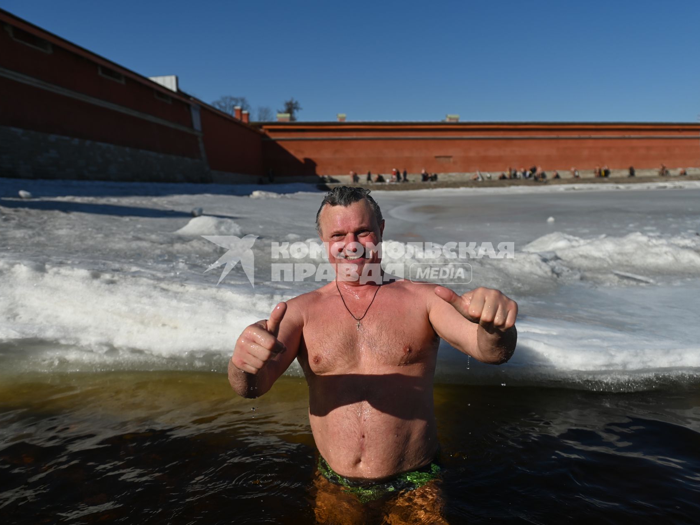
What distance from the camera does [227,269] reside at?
414 centimetres

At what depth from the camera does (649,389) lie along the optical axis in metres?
2.58

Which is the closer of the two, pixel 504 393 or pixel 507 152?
pixel 504 393

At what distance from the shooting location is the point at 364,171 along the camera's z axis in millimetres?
26711

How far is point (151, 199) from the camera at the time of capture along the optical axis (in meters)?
8.99

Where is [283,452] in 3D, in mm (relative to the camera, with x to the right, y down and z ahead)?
(-278, 797, 2180)

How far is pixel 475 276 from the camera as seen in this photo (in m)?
4.18

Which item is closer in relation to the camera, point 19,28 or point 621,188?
point 19,28

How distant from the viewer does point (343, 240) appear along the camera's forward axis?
69.5 inches

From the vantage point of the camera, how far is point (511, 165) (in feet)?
89.9

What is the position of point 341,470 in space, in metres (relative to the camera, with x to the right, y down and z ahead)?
(-0.03, 0.71, 1.77)

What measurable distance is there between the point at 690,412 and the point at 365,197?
71.3 inches

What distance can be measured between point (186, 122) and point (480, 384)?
63.7 feet

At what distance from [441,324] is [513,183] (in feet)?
72.8

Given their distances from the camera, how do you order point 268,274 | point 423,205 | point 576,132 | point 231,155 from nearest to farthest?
point 268,274 → point 423,205 → point 231,155 → point 576,132

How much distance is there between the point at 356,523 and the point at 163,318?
1877mm

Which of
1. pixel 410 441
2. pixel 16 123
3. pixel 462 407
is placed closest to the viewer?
pixel 410 441

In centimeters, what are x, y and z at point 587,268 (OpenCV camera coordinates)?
(216, 5, 468)

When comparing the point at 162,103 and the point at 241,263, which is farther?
the point at 162,103

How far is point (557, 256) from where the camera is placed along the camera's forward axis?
4839 mm

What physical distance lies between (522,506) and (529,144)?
2818 centimetres

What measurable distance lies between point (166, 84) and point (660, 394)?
72.0 ft

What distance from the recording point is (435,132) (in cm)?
2691
